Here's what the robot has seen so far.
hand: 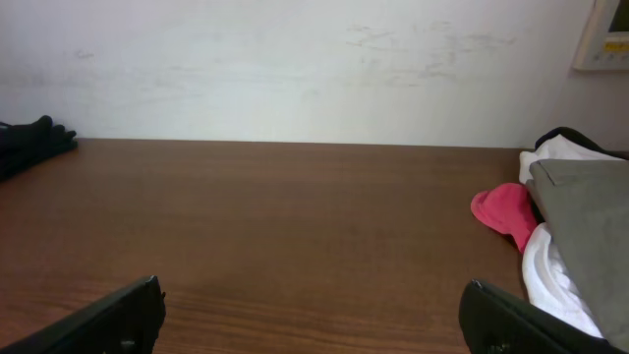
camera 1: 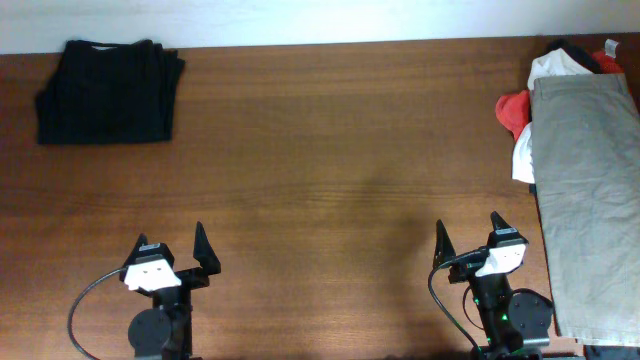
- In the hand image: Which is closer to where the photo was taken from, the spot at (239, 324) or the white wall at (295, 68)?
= spot at (239, 324)
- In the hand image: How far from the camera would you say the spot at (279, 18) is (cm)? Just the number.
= 54
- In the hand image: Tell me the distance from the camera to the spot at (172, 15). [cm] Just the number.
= 56
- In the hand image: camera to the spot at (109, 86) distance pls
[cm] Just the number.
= 63
